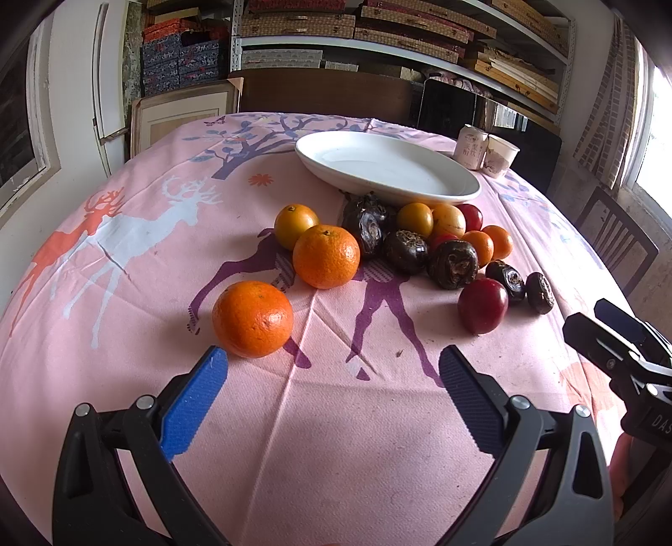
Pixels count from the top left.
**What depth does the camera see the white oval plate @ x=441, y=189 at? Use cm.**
Estimated at 32.5 cm.

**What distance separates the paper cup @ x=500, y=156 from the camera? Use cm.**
About 40.4 cm.

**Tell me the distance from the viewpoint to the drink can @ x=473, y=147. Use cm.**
42.0 cm.

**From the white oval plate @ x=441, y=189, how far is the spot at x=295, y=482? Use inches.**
Best guess: 14.2 in.

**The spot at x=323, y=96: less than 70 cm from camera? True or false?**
False.

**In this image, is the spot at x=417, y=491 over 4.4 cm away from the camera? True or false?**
True.

